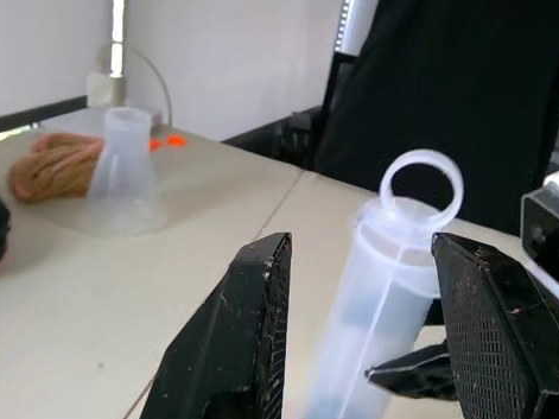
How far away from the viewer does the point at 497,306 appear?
0.068 meters

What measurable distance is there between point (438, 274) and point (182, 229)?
48.8 centimetres

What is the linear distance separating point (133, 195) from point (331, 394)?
385mm

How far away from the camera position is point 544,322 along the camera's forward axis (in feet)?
0.212

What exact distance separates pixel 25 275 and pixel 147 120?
0.197m

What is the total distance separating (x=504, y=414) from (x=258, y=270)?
0.142ft

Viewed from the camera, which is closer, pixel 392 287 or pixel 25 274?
pixel 392 287

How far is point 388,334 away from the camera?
0.616 feet

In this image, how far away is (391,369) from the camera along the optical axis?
19.2 centimetres

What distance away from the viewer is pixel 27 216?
52.5 centimetres

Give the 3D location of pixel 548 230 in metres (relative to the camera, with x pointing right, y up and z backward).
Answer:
(0.122, -0.010, -0.202)

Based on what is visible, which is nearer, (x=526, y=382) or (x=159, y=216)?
(x=526, y=382)

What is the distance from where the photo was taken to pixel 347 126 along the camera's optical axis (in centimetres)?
78.8

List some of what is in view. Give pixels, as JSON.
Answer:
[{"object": "white plunger ring", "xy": [420, 178]}]

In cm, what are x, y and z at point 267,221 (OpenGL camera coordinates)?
(-1.5, -1.6, -62.8)

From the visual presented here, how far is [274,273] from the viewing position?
0.081 m

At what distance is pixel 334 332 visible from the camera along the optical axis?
0.203 metres

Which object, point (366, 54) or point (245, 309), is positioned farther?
point (366, 54)
